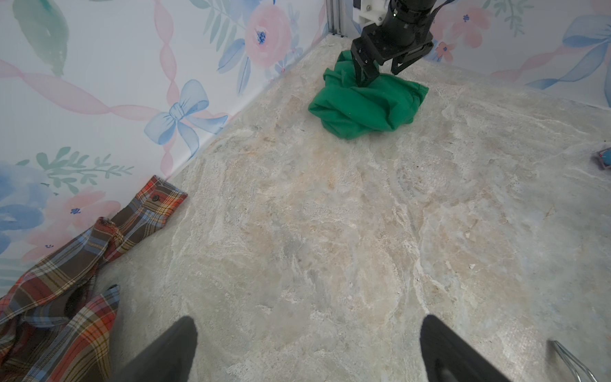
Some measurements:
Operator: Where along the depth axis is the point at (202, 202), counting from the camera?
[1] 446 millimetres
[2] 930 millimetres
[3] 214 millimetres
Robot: 1
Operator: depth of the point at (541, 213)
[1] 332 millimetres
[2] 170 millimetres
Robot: 1
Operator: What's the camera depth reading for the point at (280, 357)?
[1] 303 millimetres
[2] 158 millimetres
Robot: 1
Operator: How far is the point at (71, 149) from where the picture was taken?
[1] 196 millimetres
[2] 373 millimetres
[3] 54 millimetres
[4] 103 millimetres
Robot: 2
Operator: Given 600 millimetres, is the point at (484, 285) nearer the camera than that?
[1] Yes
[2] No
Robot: 1
